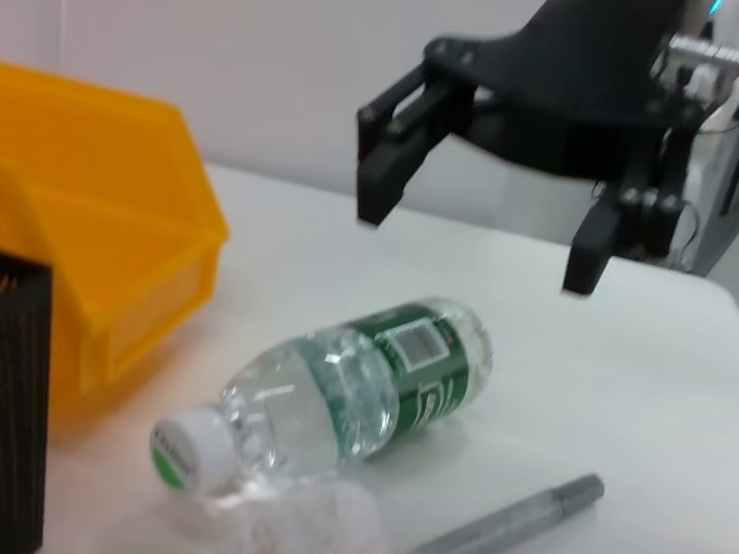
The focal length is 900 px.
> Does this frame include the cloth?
no
> Is distance camera to the bottle seen at (x=350, y=397) smaller than 280mm? If something is missing from the image, reply "None".
no
